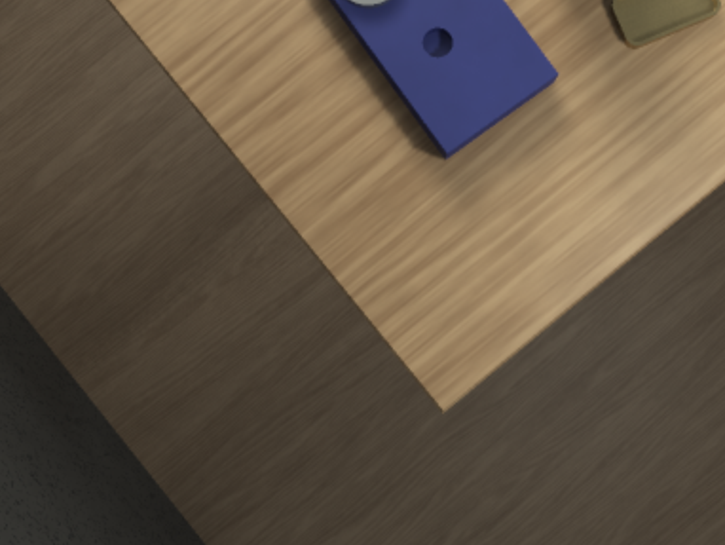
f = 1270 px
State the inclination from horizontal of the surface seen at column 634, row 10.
0°
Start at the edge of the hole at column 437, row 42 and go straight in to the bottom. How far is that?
1.1 cm
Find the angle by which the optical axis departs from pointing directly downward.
4°
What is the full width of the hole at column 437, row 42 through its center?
2.1 cm
